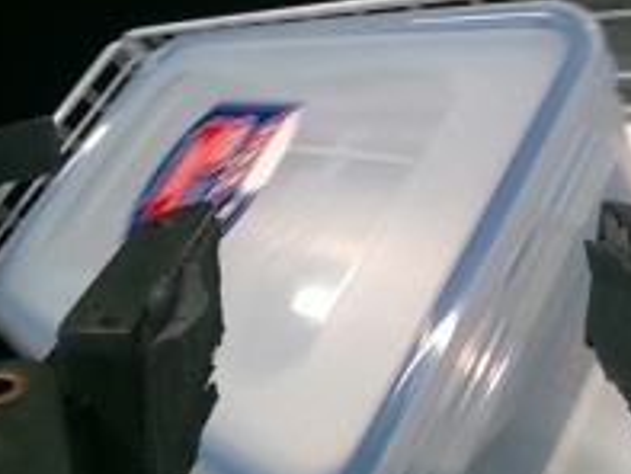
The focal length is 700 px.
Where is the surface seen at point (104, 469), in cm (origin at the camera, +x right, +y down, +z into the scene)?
(-2.2, 2.4, 7.4)

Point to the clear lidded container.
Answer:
(360, 251)

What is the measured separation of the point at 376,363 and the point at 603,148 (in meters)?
0.067

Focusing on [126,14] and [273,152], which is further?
[126,14]

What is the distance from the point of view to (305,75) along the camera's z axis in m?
0.199

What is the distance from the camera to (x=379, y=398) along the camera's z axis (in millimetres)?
126

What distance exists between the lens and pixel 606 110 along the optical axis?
142 millimetres

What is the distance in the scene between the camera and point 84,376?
0.233 ft

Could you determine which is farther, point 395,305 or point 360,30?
point 360,30

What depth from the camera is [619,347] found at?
0.310 ft

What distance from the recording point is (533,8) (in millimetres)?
156

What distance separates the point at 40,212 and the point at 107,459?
0.675 ft

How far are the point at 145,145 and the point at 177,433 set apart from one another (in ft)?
0.548

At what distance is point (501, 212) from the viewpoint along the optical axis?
0.431ft

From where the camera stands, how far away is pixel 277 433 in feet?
0.441

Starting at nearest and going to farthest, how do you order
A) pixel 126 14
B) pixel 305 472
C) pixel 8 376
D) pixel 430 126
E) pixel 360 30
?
1. pixel 8 376
2. pixel 305 472
3. pixel 430 126
4. pixel 360 30
5. pixel 126 14

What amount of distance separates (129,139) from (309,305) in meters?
0.128

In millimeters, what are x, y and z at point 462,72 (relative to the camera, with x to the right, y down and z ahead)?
(34, -38, 159)
